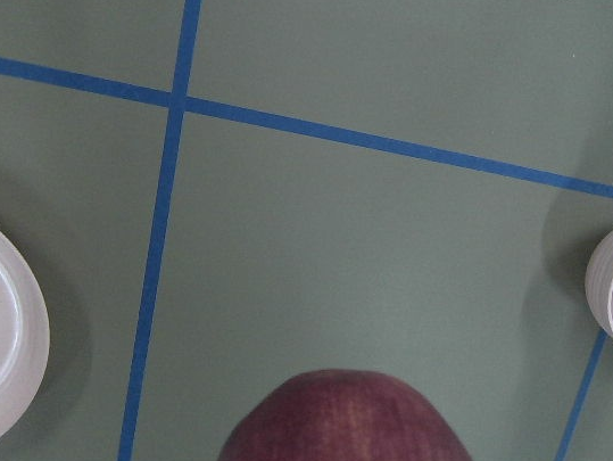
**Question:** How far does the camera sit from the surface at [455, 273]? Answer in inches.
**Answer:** 17.1 in

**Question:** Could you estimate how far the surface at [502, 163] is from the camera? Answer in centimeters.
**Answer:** 42.1 cm

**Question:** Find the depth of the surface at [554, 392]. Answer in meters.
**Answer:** 0.488 m

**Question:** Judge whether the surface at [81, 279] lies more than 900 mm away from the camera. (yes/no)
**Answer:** no

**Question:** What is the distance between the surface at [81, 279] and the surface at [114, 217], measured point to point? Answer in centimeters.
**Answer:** 5.0 cm

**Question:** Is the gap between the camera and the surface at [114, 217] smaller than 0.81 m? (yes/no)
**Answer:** yes

